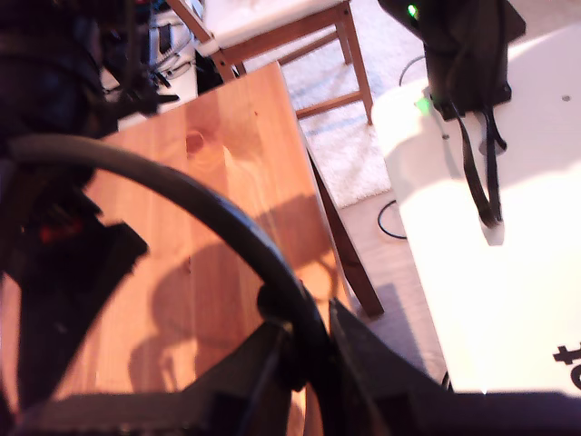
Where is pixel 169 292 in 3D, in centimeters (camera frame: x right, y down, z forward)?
(-11.5, 6.3, 37.3)

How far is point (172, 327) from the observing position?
1.154 feet

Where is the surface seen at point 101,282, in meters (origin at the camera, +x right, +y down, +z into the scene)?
(-0.079, 0.024, 0.168)

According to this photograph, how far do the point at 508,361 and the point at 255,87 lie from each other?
0.40m

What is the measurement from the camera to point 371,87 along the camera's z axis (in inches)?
59.98

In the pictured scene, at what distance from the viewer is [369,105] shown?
1360 millimetres

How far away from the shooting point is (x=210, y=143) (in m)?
0.47

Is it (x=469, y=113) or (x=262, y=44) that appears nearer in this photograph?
(x=469, y=113)

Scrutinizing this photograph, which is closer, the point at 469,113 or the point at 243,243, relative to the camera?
the point at 243,243

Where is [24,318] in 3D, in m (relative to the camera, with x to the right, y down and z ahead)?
(-0.107, 0.038, 0.162)

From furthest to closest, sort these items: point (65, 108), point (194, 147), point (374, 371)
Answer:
1. point (194, 147)
2. point (65, 108)
3. point (374, 371)

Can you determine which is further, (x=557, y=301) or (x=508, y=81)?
(x=508, y=81)

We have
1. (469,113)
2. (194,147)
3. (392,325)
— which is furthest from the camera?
(392,325)

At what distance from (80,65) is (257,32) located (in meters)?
0.99

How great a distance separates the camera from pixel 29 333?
0.16 metres

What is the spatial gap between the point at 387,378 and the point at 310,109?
1285 mm

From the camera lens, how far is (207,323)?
34.1 centimetres

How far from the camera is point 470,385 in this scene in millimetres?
241

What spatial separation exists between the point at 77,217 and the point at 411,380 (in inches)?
6.37

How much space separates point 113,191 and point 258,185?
193 mm

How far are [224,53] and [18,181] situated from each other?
3.583ft

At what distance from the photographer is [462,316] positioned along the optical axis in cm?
26.6

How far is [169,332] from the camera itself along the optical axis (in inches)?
13.77
